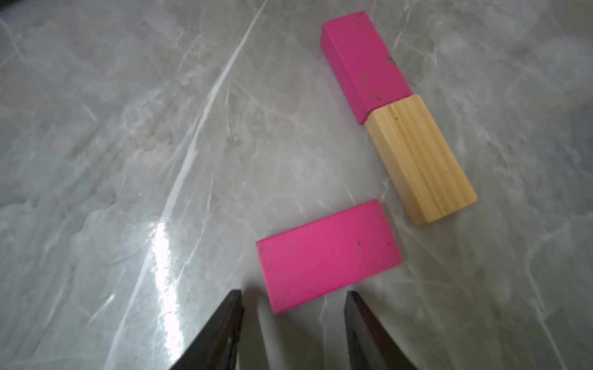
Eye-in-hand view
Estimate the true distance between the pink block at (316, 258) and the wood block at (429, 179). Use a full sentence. The wood block at (429, 179) lies at a distance from the pink block at (316, 258) of about 0.066 meters.
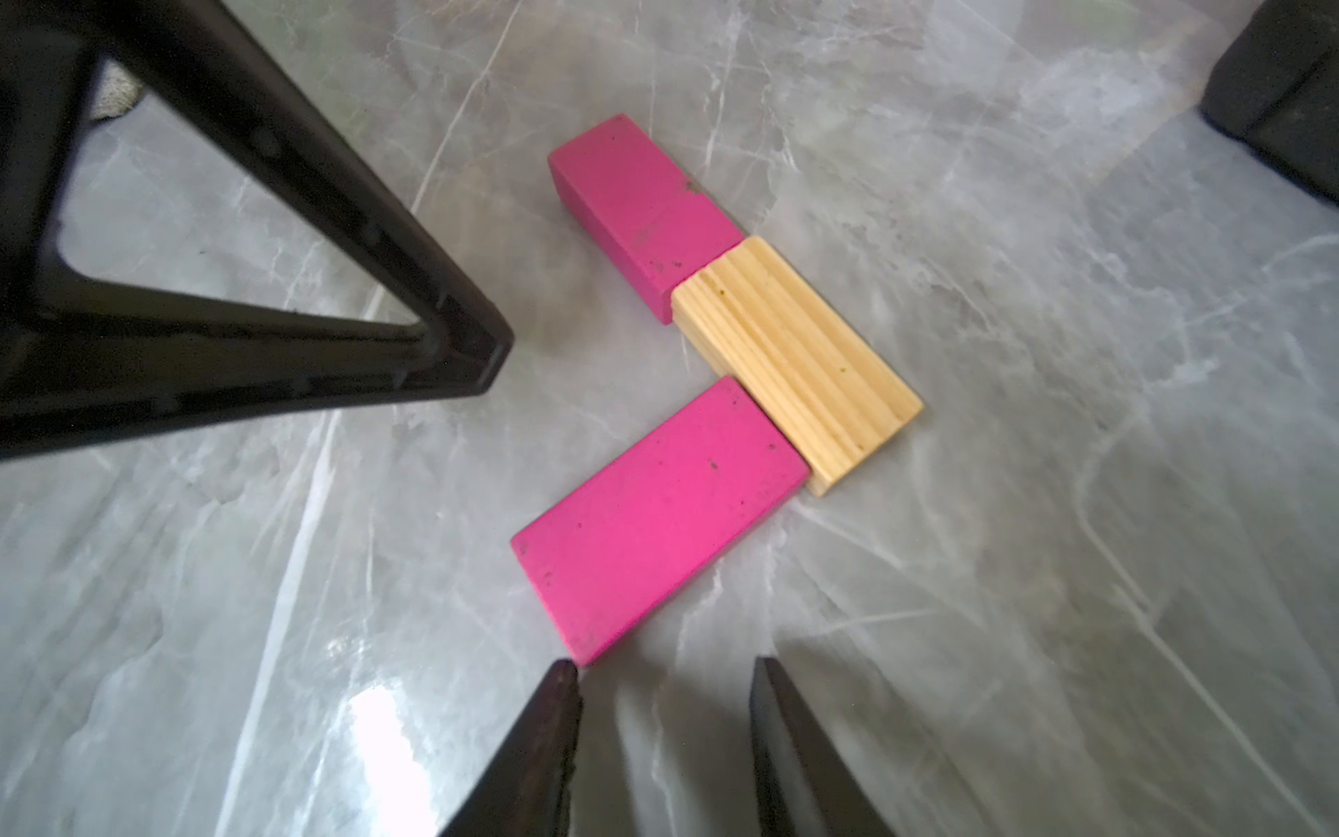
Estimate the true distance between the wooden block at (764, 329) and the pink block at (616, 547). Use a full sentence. The pink block at (616, 547) lies at a distance from the wooden block at (764, 329) of about 0.059 meters.
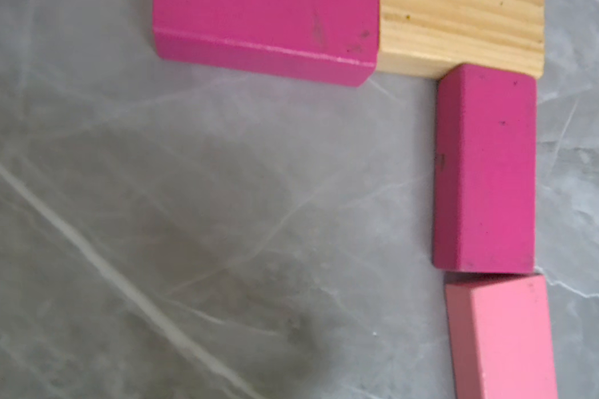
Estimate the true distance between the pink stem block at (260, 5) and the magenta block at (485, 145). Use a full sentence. The magenta block at (485, 145) lies at a distance from the pink stem block at (260, 5) of about 0.076 meters.
